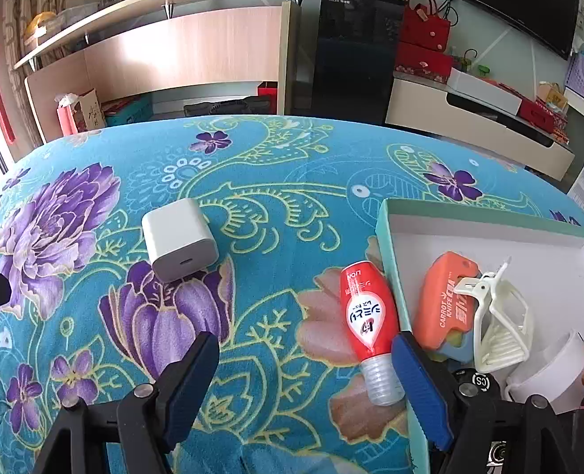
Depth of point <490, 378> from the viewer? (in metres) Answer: It's roughly 0.097 metres from the lens.
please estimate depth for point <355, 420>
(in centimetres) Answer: 10.3 centimetres or so.
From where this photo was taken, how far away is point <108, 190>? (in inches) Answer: Roughly 8.6 inches.
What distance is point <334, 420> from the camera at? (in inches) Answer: Estimated at 4.1 inches.
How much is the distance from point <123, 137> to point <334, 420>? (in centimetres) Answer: About 38.0 centimetres apart.
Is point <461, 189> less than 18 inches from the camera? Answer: yes
